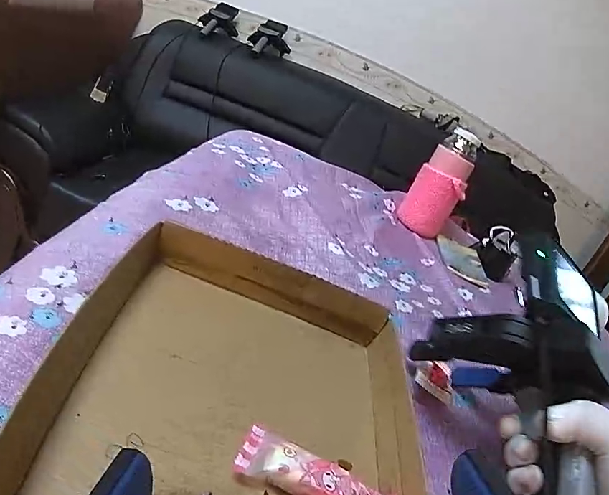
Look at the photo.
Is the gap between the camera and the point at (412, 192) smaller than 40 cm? no
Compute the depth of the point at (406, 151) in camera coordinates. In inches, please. 62.6
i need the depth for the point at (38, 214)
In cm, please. 112.8
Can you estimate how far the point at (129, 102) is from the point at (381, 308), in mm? 1456
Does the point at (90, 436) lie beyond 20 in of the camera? no
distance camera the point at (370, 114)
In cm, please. 157.9
